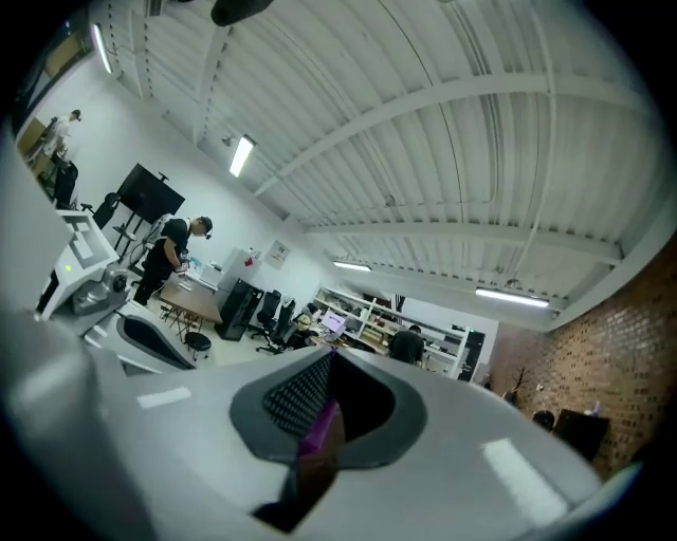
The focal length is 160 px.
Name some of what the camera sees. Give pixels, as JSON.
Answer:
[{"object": "cloth", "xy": [318, 430]}]

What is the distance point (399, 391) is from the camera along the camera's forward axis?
0.062 metres
